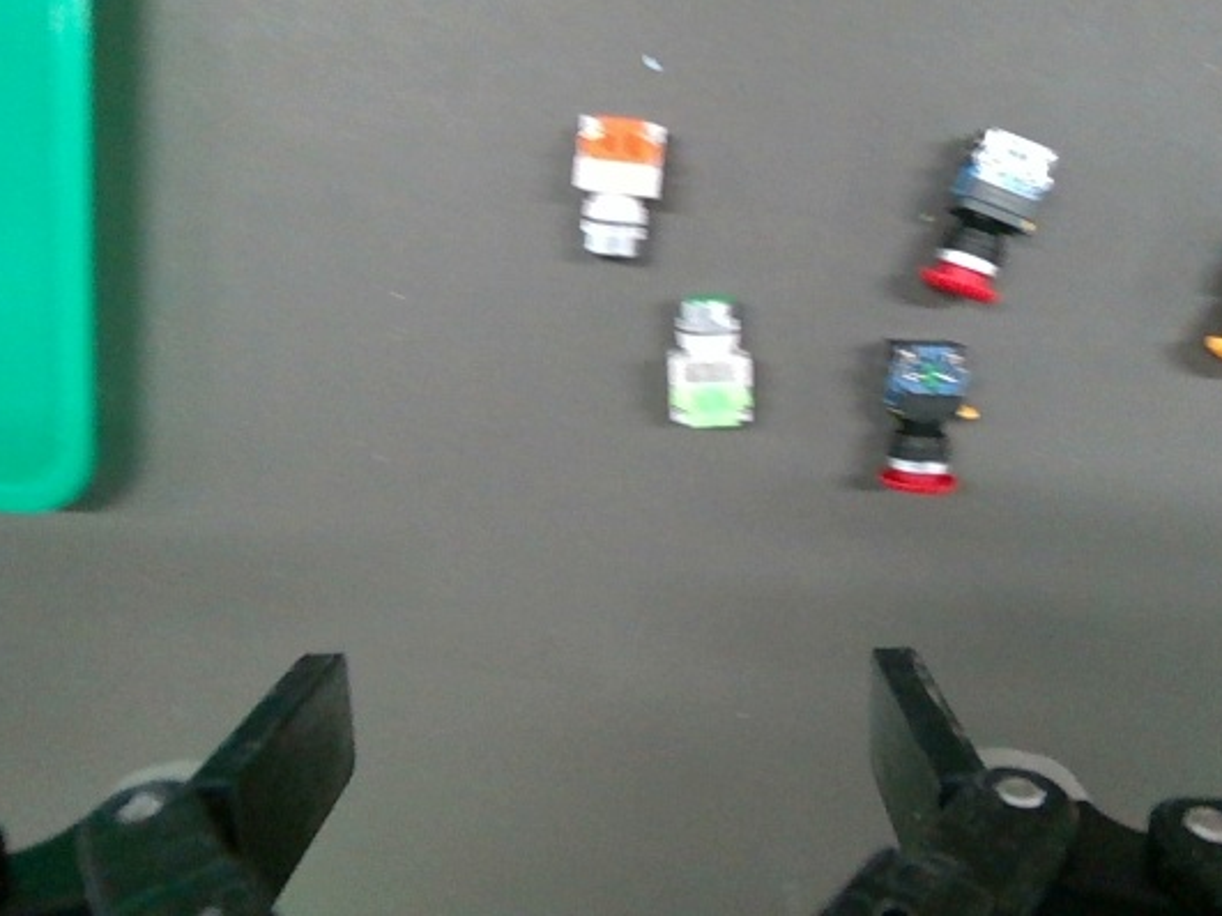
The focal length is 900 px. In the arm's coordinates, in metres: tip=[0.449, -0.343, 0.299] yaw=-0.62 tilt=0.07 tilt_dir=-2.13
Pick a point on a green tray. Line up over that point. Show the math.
Green tray: pixel (10, 281)
Spot straight below the gripper: (647, 399)
Offset right in the image: about -0.322 m
Offset up in the image: about 0.069 m
Image right, in the arm's axes = (cos(yaw), sin(yaw)) = (cos(-0.62), sin(-0.62)) = (0.814, -0.581)
Image up, in the arm's axes = (-sin(yaw), cos(yaw)) = (0.581, 0.814)
Move = offset right * image right + offset up * image up = -0.322 * (0.814, -0.581) + 0.069 * (0.581, 0.814) = (-0.222, 0.243) m
New position = tip + move = (0.449, -0.343) + (-0.222, 0.243) = (0.227, -0.100) m
Distance to move = sqrt((-0.222)^2 + 0.243^2) = 0.329 m
Lined up before moving (within 0.02 m)? 0.329 >= 0.02, so no
